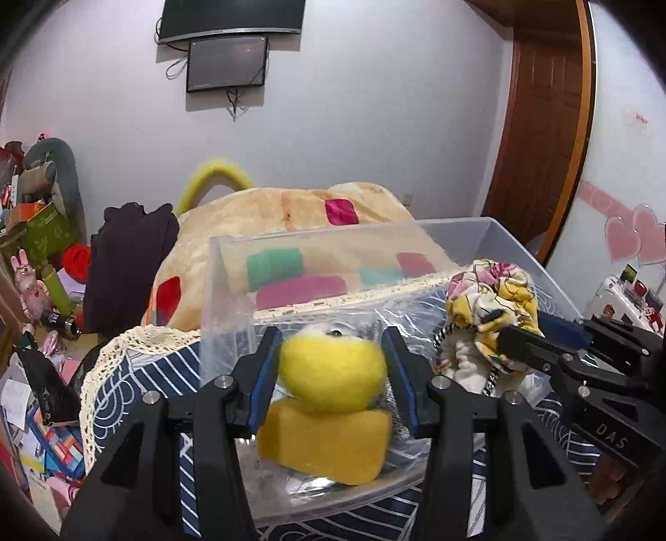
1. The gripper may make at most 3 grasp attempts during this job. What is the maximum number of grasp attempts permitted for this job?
The maximum is 3 grasp attempts.
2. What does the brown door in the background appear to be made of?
The door appears to be made of wood.
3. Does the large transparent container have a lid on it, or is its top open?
The top of the container is open.
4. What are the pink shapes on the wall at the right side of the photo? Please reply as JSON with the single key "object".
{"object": "hearts"}
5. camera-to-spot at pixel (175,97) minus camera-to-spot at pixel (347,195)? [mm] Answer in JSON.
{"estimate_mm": 153}
